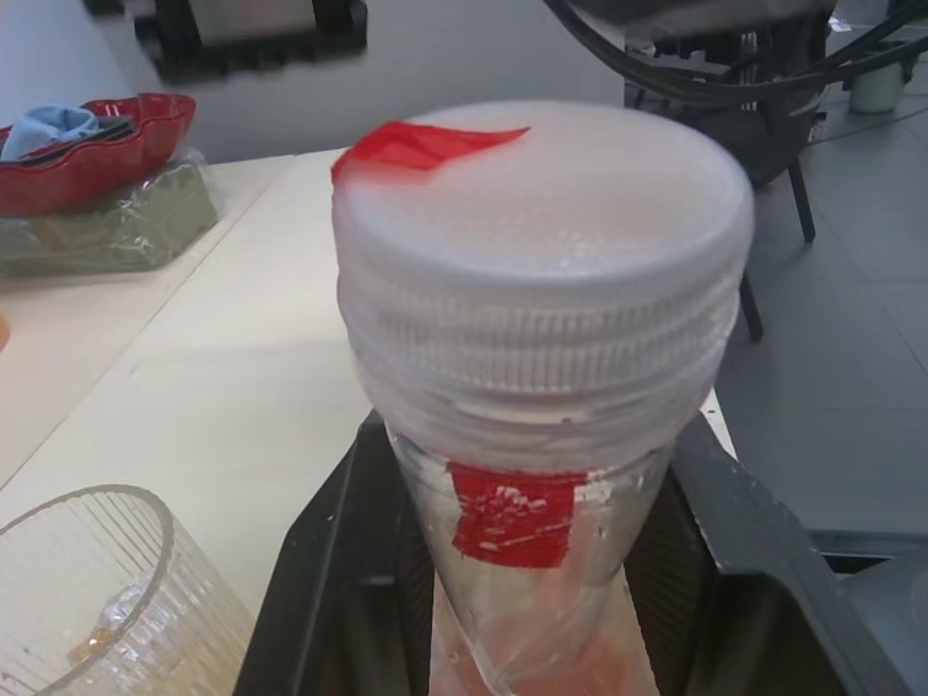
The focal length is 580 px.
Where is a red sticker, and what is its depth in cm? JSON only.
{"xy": [516, 514], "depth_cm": 5.8}
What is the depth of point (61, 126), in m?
0.521
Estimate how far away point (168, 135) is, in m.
0.504
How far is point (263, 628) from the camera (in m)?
0.056
